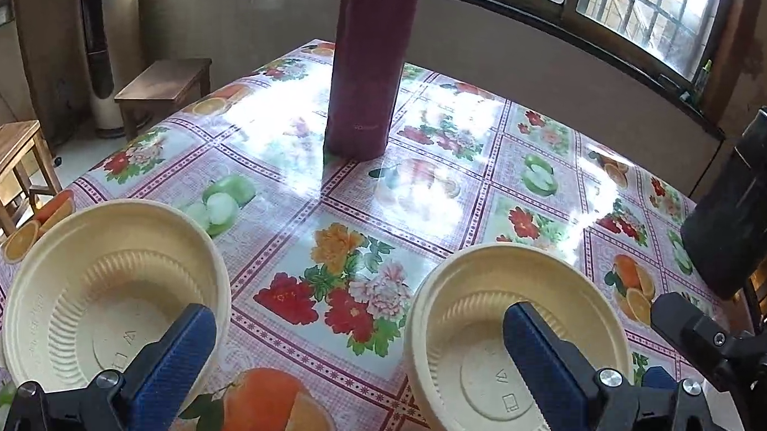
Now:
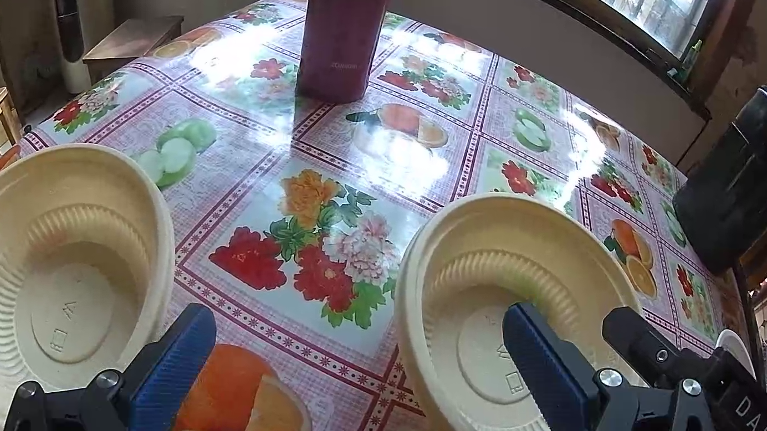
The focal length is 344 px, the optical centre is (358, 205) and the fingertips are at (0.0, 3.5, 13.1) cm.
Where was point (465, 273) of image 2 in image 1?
[469, 311]
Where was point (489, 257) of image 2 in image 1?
[490, 297]
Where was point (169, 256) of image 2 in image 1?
[224, 297]
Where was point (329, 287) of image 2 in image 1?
[354, 323]
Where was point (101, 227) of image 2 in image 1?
[156, 270]
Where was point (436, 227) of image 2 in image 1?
[441, 273]
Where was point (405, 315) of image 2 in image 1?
[412, 345]
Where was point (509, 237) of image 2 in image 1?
[509, 280]
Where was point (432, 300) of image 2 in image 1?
[438, 334]
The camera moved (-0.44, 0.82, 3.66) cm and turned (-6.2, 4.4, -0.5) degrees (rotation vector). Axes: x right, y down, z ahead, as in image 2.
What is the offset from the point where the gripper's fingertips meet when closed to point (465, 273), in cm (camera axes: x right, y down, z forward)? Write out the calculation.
Same point in image 1: (469, 311)
Lens distortion: too large to triangulate
Estimated depth ≈ 17.9 cm
Right of the camera ≈ 5.9 cm
Down from the camera ≈ 3.7 cm
Offset = (right, down, depth) - fingertips = (5.9, 3.7, 17.9) - (0.0, 3.5, 13.1) = (5.9, 0.2, 4.8) cm
Between the fingers? no
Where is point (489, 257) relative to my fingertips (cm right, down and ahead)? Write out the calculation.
Same point in image 1: (490, 297)
Lens distortion: too large to triangulate
Estimated depth ≈ 18.2 cm
Right of the camera ≈ 7.4 cm
Down from the camera ≈ 2.9 cm
Offset = (right, down, depth) - fingertips = (7.4, 2.9, 18.2) - (0.0, 3.5, 13.1) = (7.4, -0.6, 5.1) cm
Between the fingers? no
